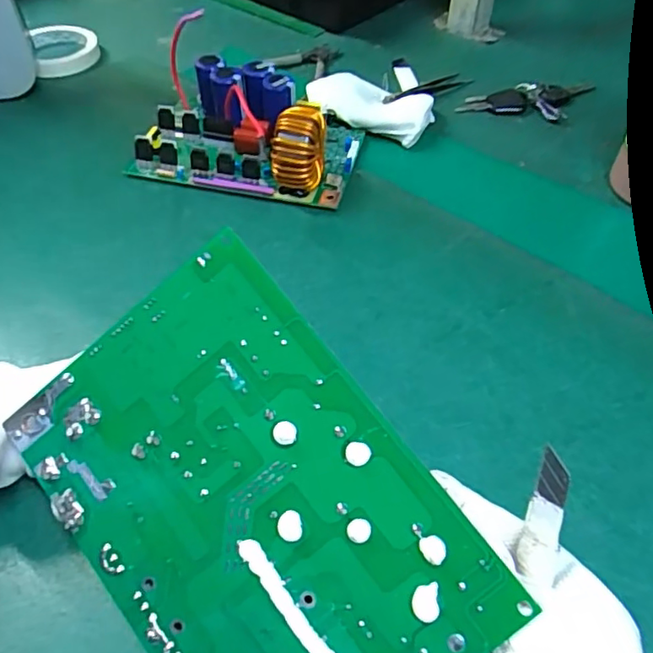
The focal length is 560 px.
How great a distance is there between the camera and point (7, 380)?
0.28m

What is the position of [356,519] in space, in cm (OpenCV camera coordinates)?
(1.2, 7.7, 22.6)

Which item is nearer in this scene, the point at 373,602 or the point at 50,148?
the point at 373,602

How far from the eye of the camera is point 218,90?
52.0 cm

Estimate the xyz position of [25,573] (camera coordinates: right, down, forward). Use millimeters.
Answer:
(-158, 130, 296)

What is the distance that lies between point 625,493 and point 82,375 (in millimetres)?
302

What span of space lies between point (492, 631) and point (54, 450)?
197mm

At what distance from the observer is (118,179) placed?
1.653ft

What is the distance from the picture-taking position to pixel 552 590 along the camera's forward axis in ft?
0.76

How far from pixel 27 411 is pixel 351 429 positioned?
0.485 feet

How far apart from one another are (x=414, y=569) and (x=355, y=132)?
0.44 m

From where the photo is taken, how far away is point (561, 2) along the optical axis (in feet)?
2.63

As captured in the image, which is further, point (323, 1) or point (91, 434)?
point (323, 1)

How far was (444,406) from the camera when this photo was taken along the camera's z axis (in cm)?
36.5

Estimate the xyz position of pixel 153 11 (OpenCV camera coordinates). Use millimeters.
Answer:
(-223, -407, 729)

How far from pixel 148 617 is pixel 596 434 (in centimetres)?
27.4

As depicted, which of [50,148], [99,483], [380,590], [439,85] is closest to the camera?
[380,590]

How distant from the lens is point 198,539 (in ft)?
0.78

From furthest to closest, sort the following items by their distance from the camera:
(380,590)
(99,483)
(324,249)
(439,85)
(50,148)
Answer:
(439,85) → (50,148) → (324,249) → (99,483) → (380,590)

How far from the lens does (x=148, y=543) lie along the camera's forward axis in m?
0.24

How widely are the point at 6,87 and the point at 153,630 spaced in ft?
1.91

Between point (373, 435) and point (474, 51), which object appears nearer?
point (373, 435)

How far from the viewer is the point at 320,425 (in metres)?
0.23
